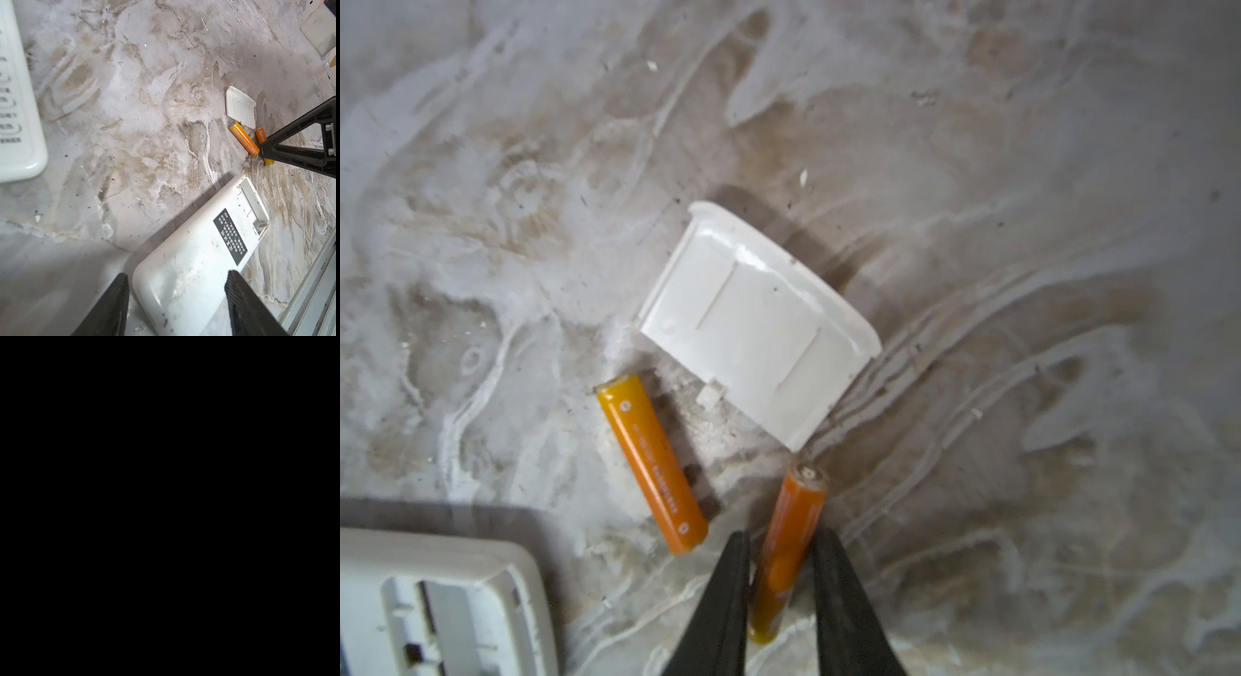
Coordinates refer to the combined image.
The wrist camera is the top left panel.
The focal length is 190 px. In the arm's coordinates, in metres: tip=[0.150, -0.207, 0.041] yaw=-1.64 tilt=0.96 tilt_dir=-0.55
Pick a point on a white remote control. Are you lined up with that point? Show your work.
White remote control: pixel (202, 255)
Going straight down, the gripper lands at: (160, 282)
Gap right in the image ≈ 0.031 m
Gap up in the image ≈ 0.012 m
Image right, in the arm's axes = (cos(yaw), sin(yaw)) = (cos(-1.64), sin(-1.64)) = (-0.069, -0.998)
Image up, in the arm's axes = (-sin(yaw), cos(yaw)) = (0.998, -0.069)
Move = gap right × image right + gap up × image up = 0.031 × (-0.069, -0.998) + 0.012 × (0.998, -0.069) = (0.010, -0.032) m
Target = tip + move = (0.150, -0.207) + (0.010, -0.032) = (0.160, -0.239) m
Distance to move = √(0.010² + (-0.032)²) = 0.034 m
Lined up (within 0.02 m)? 0.034 ≥ 0.02, so no
